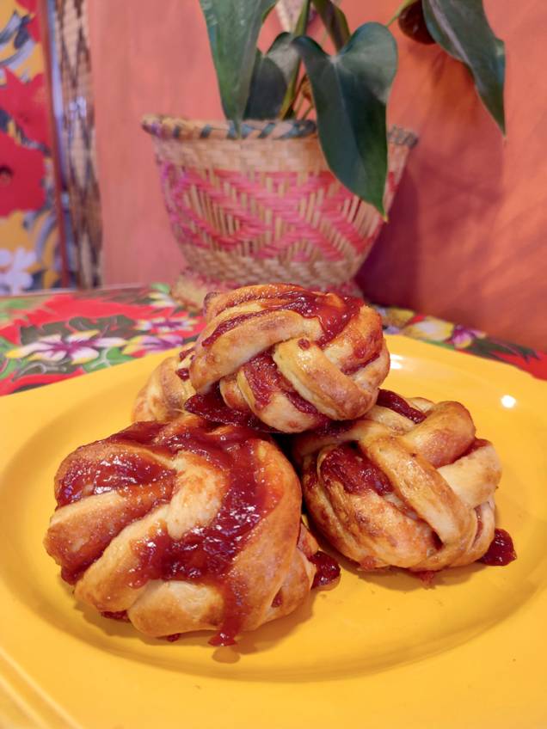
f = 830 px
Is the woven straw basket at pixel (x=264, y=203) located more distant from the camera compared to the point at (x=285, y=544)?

Yes

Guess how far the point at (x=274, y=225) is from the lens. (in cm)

54.8 centimetres

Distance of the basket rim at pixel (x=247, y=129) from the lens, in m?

0.510 metres

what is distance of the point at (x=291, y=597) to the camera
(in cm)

33.1 centimetres

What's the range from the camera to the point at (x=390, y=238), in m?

0.645 metres

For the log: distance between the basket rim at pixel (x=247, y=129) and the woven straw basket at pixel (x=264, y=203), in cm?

5.0 centimetres

